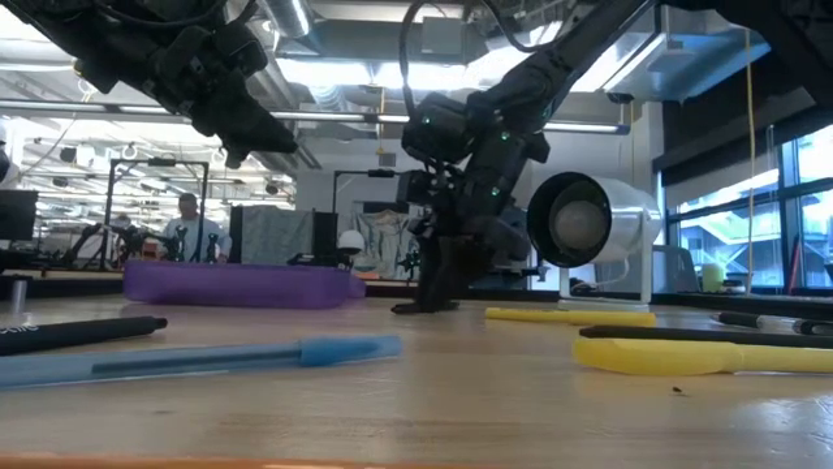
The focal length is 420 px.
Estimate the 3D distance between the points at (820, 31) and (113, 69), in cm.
67.1
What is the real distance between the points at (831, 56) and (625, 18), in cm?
18.0
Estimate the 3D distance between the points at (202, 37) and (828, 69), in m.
0.551
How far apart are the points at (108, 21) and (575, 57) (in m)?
0.486
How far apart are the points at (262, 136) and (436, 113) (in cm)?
18.2
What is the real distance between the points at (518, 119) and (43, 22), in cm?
45.7
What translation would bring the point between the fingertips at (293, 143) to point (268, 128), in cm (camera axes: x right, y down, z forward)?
-1.9, -1.1, -1.9
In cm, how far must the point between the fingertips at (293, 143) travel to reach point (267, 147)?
3.1
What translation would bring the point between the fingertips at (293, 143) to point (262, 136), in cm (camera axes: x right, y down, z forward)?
-2.4, -0.3, -2.1
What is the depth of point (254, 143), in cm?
44.3
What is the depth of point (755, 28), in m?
0.433
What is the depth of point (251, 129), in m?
0.407
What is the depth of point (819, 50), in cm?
38.8
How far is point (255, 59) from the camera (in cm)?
45.5
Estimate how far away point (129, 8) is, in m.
0.427
